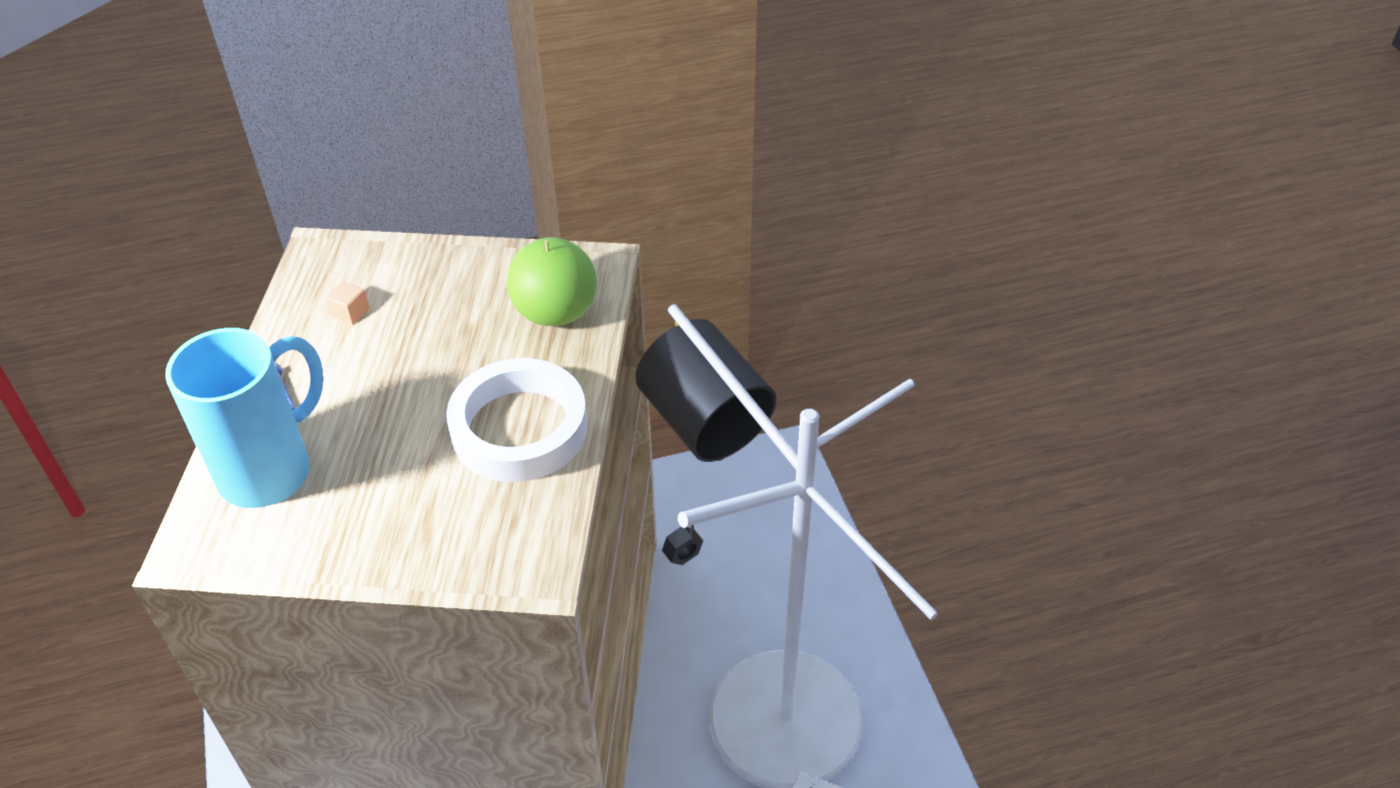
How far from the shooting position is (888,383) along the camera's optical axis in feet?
8.894

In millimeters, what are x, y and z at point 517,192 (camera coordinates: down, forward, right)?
(-454, 2926, -411)

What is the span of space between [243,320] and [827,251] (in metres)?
1.315

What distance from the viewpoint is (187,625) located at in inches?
35.97

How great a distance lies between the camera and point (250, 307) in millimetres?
2885

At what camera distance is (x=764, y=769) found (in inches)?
48.62

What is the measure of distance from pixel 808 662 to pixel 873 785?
138 mm

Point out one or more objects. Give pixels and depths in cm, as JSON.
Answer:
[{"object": "cube", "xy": [347, 302], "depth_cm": 103.5}, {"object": "nut", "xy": [682, 545], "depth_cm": 95.5}]

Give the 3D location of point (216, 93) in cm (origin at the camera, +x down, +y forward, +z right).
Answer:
(-79.6, 344.1, -128.1)

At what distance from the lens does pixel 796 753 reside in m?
1.246

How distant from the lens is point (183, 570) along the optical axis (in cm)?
89.0

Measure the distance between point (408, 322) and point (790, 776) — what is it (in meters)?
0.558

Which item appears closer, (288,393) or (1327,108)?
(288,393)

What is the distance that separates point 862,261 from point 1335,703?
133.0cm

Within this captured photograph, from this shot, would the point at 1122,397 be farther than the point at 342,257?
Yes

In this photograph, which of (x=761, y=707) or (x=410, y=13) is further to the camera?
(x=410, y=13)

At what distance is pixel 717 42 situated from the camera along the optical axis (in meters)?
2.037

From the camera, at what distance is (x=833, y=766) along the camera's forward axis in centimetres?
123.6
